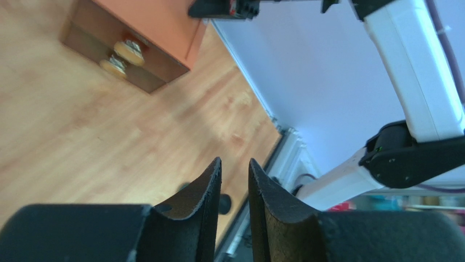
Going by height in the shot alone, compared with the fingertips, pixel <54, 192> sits lower.
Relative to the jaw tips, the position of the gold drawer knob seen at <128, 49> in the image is higher.
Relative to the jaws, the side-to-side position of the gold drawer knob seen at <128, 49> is 6 in to the left.
